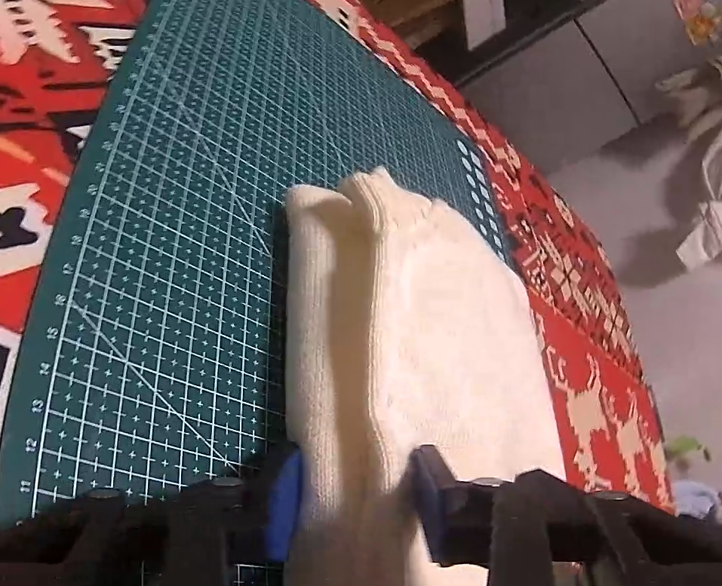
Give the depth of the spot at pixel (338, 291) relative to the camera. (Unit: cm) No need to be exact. 18 centimetres
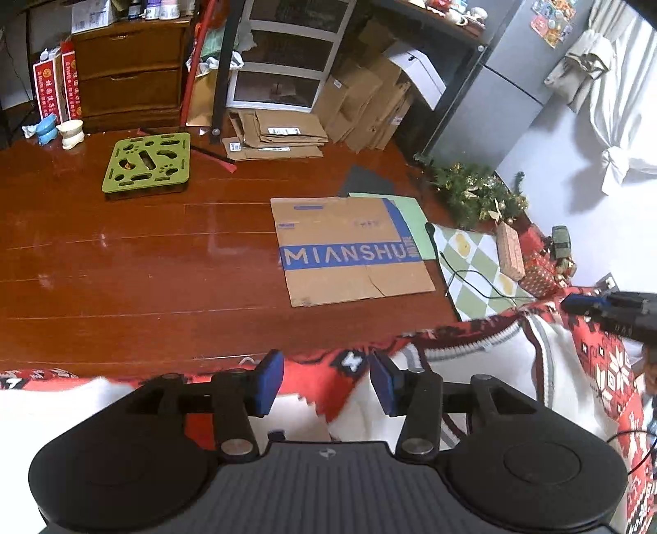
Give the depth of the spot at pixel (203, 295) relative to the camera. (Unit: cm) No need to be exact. 75 centimetres
